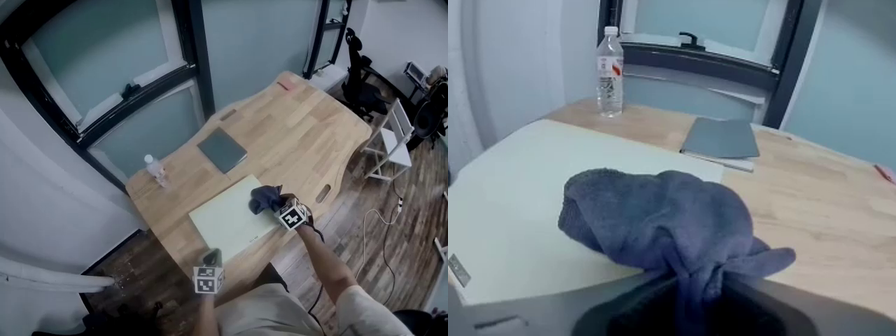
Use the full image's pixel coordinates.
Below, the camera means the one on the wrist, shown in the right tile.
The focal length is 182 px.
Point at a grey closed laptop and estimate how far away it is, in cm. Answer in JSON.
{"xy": [721, 139], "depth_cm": 39.4}
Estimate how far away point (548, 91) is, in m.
0.625
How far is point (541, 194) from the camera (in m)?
0.141
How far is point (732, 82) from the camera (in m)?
0.843
